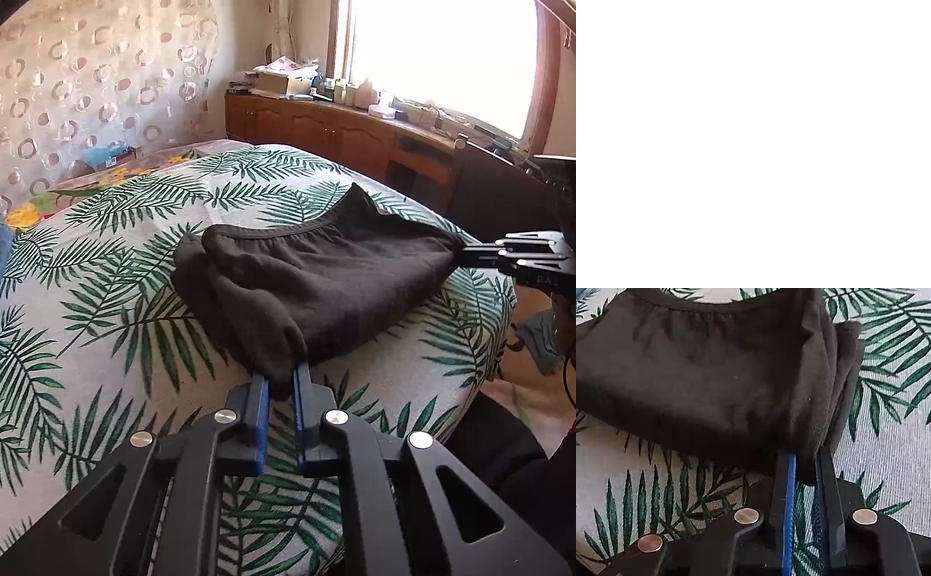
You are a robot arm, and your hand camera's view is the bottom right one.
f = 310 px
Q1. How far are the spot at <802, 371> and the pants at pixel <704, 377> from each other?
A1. They're about 0.061 m apart.

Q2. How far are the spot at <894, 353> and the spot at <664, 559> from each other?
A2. They're about 0.183 m apart.

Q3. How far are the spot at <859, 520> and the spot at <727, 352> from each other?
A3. They're about 0.145 m apart.

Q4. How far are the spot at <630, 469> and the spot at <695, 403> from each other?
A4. They're about 0.067 m apart.

